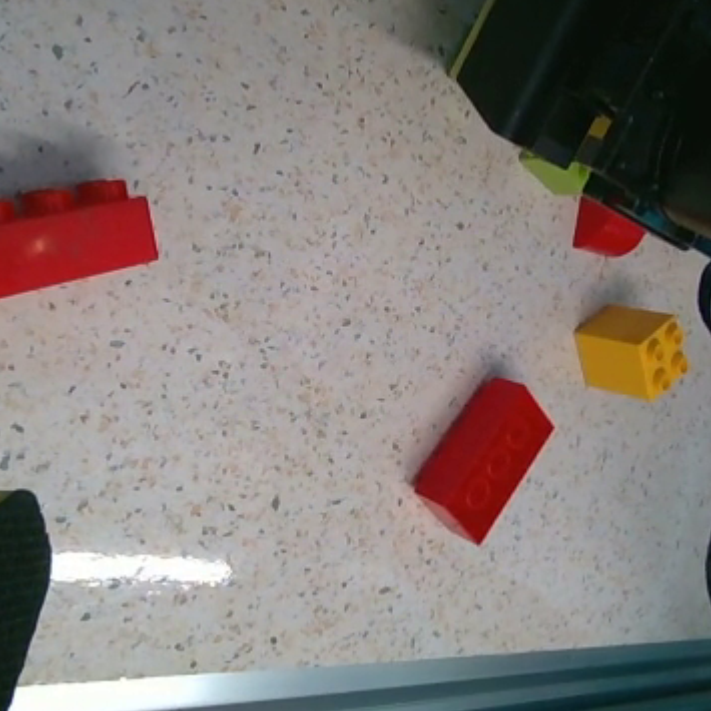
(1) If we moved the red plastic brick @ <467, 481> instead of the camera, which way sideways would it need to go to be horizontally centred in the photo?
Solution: Left
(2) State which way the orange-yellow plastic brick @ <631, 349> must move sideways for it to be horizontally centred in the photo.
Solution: Left
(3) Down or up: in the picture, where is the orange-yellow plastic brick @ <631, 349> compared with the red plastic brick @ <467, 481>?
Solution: Up
